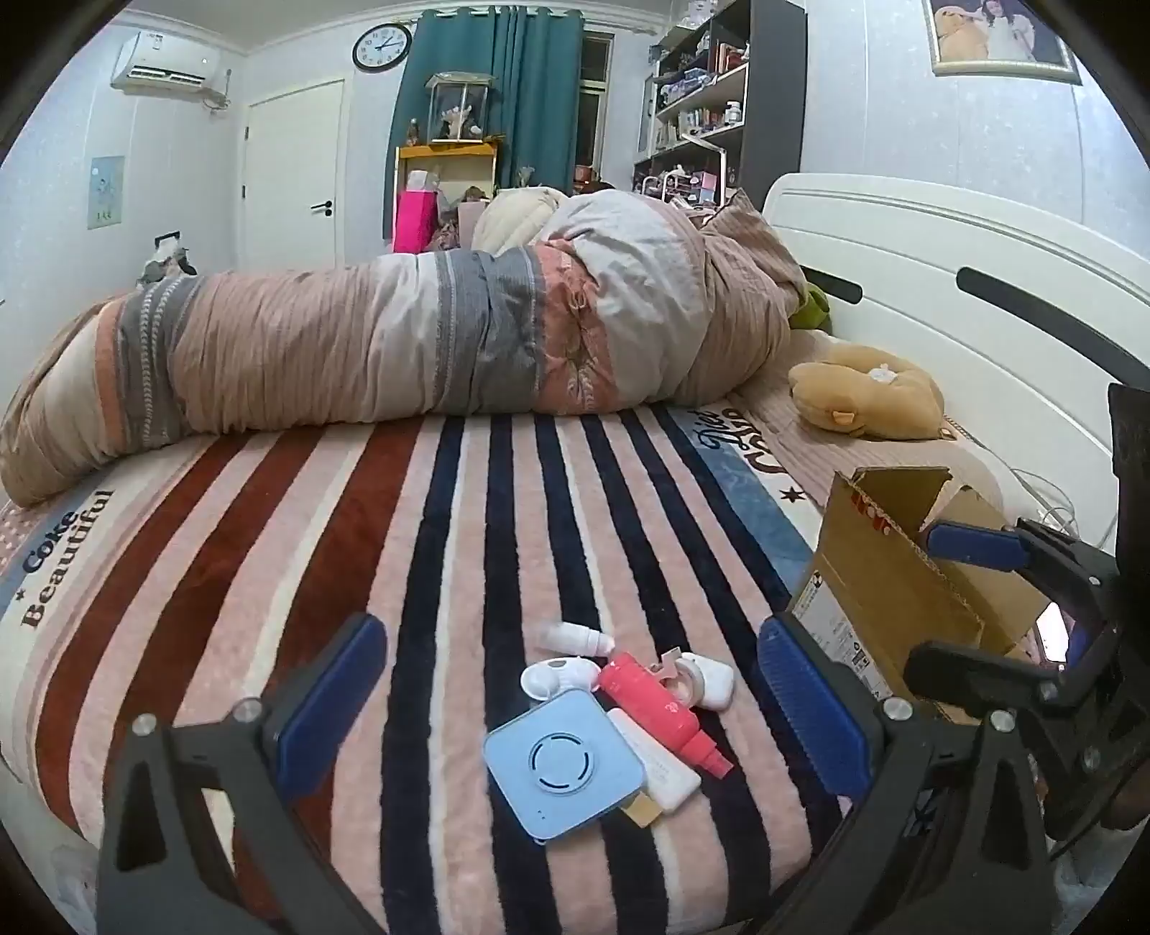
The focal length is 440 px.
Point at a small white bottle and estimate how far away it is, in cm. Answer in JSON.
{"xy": [565, 637], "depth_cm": 32.6}
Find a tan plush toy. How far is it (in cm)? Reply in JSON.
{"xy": [860, 390], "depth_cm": 52.9}
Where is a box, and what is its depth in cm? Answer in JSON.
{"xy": [872, 598], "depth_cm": 22.9}
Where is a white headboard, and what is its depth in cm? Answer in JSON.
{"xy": [900, 238], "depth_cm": 70.2}
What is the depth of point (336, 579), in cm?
36.2
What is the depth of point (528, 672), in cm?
30.1
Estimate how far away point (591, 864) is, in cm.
19.3
